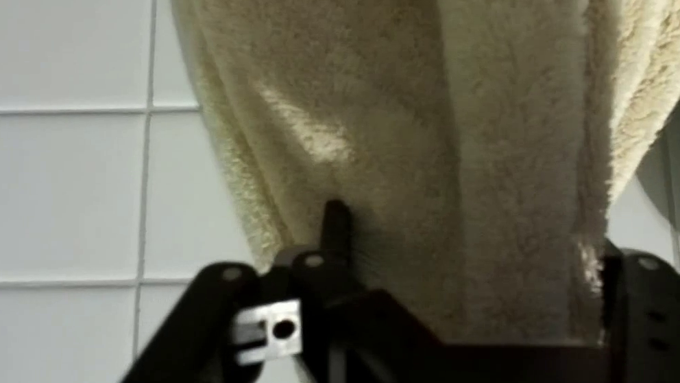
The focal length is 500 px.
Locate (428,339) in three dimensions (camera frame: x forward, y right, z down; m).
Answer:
(0.089, 0.016, 0.026)

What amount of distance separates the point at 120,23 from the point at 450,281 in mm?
176

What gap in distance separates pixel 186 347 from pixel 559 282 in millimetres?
89

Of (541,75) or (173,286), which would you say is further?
(173,286)

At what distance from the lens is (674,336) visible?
0.290 feet

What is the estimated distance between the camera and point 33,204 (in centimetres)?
21.4

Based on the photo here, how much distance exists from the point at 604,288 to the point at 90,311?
18.9cm

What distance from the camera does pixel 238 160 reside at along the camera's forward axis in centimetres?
18.2

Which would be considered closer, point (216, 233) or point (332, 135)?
point (332, 135)

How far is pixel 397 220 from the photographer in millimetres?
161

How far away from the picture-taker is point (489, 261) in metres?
0.127

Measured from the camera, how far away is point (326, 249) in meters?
0.131

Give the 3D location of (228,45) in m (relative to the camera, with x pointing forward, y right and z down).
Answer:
(0.166, -0.037, -0.048)

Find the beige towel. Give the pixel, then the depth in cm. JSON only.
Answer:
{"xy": [365, 68], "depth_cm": 15.9}

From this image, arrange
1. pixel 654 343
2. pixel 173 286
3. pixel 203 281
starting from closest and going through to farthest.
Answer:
pixel 654 343 → pixel 203 281 → pixel 173 286

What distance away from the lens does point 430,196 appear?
158mm

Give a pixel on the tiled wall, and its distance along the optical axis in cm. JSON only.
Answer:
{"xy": [29, 184], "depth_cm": 21.5}

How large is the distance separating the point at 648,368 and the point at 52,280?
213 millimetres

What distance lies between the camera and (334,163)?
164 millimetres
